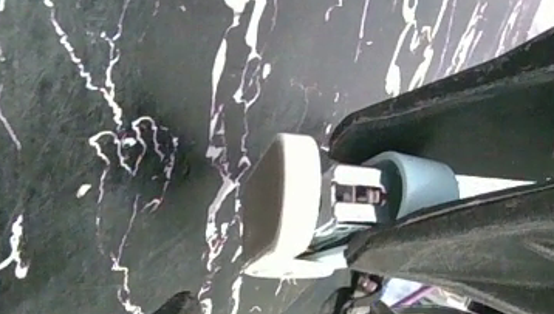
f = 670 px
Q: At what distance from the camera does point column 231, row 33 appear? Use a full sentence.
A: Seen from the camera, point column 231, row 33 lies at a depth of 17.0 cm.
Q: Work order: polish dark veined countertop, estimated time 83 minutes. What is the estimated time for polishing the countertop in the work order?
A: The work order estimates 83 minutes.
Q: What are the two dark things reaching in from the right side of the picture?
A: They look like the black fingers of the gripper.
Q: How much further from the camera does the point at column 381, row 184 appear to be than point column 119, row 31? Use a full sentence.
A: How much farther the point at column 381, row 184 is than point column 119, row 31 from the camera: 2.1 cm.
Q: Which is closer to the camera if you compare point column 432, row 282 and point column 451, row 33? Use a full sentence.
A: Looking at point column 432, row 282 and point column 451, row 33, what sits nearer the lens is point column 432, row 282.
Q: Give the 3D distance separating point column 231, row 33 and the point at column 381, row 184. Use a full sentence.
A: Measured in 3D, the distance from point column 231, row 33 to the point at column 381, row 184 is 5.3 cm.
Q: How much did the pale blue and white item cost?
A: Can't tell from the photo.
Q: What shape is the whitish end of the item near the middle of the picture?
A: It is a flattened, elongated piece with rounded ends.
